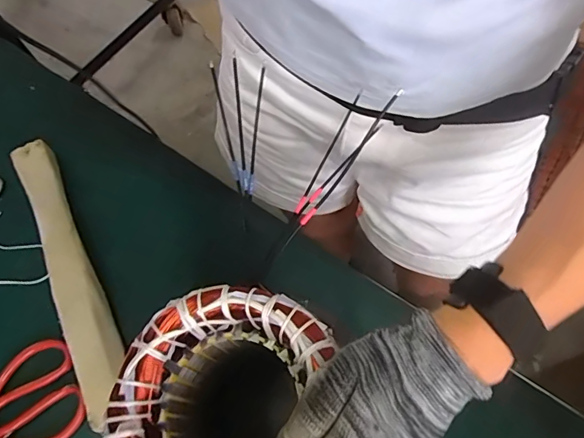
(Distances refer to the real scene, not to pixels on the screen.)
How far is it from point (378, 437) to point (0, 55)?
0.685 meters

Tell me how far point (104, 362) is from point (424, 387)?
312 millimetres

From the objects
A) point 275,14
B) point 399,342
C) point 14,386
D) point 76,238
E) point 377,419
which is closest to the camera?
point 377,419

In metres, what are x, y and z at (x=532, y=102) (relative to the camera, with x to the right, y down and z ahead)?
(0.200, -0.097, 0.374)

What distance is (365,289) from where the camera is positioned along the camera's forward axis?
0.477 meters

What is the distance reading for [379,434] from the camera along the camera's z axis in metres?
0.227

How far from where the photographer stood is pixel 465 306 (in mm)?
251

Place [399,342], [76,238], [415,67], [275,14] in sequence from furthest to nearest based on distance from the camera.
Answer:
[76,238] > [275,14] > [415,67] > [399,342]

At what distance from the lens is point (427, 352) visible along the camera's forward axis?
250 mm

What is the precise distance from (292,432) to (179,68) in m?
1.582

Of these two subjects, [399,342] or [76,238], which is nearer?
[399,342]

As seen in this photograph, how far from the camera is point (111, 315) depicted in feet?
1.513

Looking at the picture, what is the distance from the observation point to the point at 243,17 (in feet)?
1.237

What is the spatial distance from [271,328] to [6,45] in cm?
63.1

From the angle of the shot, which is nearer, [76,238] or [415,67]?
[415,67]

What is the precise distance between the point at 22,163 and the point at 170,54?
1.271 meters

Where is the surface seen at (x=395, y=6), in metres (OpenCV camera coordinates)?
(0.061, -0.124, 0.265)

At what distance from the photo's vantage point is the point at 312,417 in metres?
0.231

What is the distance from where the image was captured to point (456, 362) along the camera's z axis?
0.792 ft

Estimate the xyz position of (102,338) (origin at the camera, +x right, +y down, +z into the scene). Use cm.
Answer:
(-18.1, 11.5, 44.1)

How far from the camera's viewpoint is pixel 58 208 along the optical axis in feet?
1.635

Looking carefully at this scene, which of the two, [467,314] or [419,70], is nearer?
[467,314]

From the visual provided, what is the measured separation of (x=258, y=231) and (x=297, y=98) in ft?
0.720
